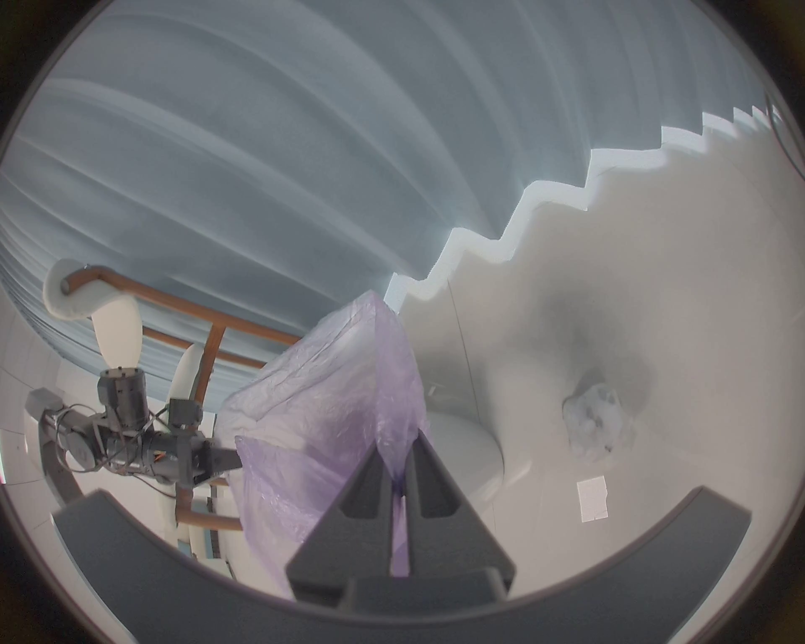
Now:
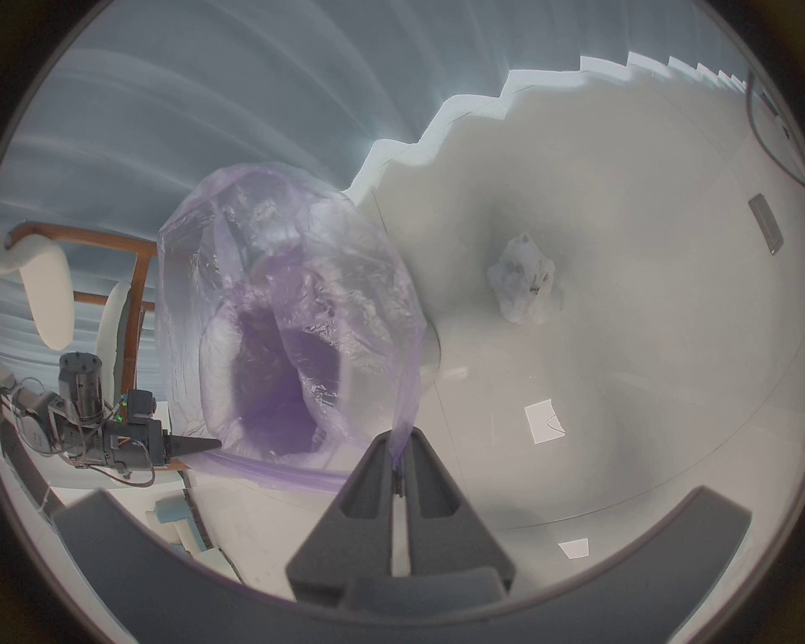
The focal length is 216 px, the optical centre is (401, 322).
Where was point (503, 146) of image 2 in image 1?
[588, 248]
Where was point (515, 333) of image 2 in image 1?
[579, 469]
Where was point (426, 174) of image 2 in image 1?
[505, 275]
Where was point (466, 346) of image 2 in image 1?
[528, 473]
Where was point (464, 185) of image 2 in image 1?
[546, 295]
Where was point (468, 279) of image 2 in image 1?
[541, 404]
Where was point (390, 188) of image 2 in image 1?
[466, 285]
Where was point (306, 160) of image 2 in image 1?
[383, 247]
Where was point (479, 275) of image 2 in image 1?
[553, 403]
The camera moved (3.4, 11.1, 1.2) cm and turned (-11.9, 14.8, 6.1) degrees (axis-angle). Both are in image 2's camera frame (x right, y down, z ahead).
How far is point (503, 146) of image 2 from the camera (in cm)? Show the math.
Same point in image 1: (588, 248)
Lens distortion: too large to triangulate
Depth ~ 32.3 cm
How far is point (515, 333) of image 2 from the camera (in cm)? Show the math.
Same point in image 1: (579, 469)
Lens distortion: too large to triangulate
Depth ~ 29.3 cm
